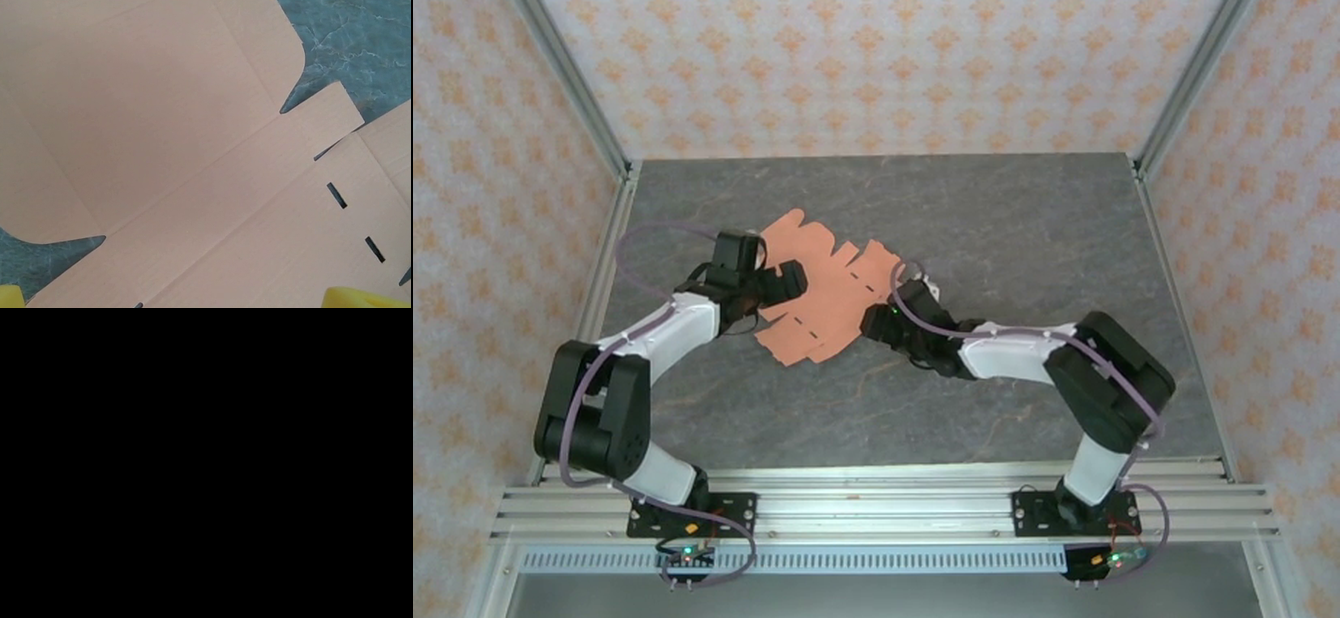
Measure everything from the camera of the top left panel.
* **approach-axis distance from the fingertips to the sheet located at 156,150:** 102 mm
